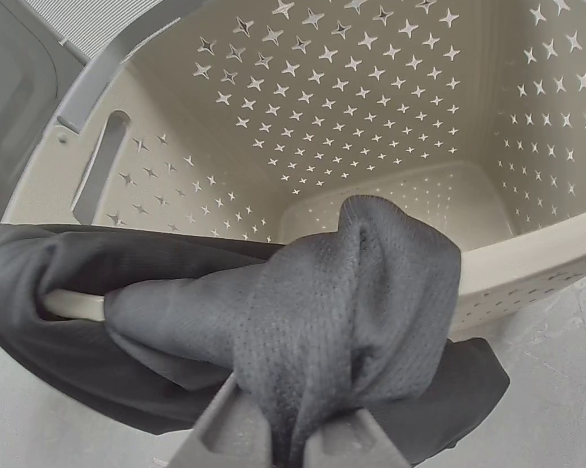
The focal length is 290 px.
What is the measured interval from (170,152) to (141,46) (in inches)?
4.27

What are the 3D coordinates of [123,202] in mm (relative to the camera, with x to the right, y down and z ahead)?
(-140, -23, 219)

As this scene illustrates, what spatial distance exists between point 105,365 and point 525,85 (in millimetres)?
355

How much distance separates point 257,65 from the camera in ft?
0.837

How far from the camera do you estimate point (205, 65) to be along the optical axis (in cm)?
24.8

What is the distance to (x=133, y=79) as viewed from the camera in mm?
228

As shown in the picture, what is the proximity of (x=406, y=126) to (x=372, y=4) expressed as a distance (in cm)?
16.6

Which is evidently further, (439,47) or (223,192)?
(223,192)

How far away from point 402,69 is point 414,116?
0.072 meters

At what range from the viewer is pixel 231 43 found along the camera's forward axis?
0.758 ft

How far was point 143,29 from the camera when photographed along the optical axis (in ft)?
0.671

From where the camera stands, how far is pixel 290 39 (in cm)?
23.1

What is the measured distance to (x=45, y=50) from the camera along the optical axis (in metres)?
0.295

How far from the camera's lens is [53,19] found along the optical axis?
21.58 inches

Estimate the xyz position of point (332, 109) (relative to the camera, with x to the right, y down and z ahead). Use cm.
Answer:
(4.6, -14.2, 31.1)

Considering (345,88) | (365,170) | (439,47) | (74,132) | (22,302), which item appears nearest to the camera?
(22,302)

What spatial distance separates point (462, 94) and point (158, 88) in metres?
0.328

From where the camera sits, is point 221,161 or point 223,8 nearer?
point 223,8

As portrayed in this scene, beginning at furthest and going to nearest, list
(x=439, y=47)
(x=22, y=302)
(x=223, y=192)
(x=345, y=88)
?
(x=223, y=192), (x=345, y=88), (x=439, y=47), (x=22, y=302)

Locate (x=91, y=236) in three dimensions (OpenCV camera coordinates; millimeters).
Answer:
(-82, 3, 104)

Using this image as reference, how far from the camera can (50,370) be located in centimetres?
9.7
